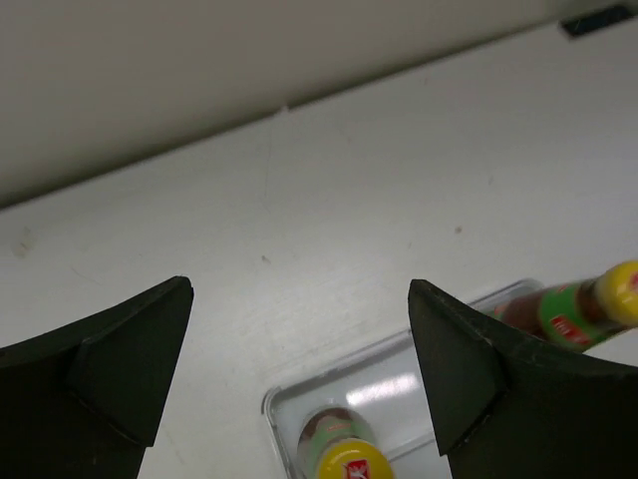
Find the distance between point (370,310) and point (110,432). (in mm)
Somewhere around 310 mm.
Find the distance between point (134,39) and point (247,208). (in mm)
Somewhere around 190 mm.
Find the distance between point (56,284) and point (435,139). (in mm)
Somewhere around 447 mm.
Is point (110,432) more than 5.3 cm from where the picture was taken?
yes
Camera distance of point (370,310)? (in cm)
Somewhere near 38.5 cm.
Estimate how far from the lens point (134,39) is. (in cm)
Estimated at 35.1 cm.
